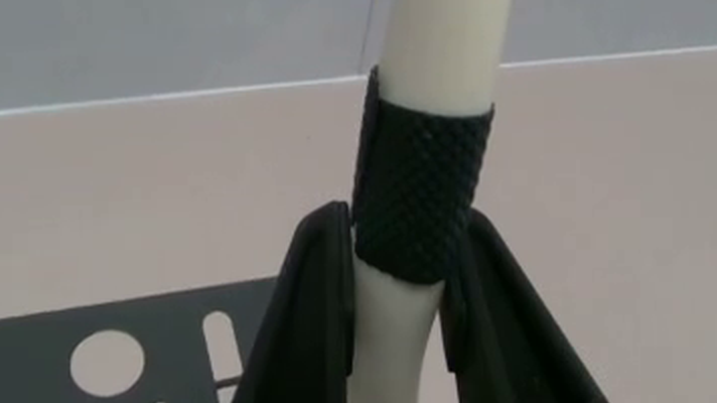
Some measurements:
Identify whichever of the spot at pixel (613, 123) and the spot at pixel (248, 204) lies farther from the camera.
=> The spot at pixel (613, 123)
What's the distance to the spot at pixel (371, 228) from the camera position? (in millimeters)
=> 95 mm
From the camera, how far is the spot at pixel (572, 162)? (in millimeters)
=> 563 mm
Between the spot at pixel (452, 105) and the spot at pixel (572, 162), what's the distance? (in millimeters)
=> 506 mm
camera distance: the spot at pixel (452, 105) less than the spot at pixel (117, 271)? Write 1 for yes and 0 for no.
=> 1
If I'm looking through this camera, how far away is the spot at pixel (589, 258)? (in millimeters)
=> 471 mm
